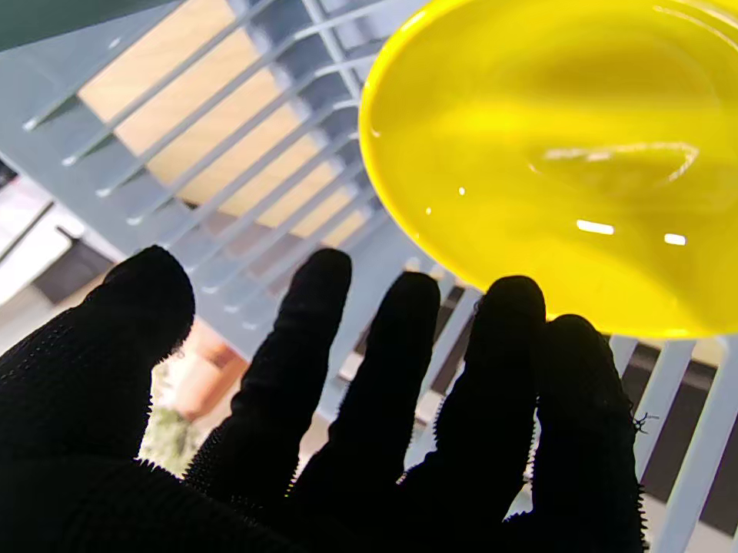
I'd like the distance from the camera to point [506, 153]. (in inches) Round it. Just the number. 8
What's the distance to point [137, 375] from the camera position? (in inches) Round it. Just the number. 3
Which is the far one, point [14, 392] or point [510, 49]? point [510, 49]
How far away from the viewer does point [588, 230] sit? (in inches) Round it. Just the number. 8
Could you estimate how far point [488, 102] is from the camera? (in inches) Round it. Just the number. 7
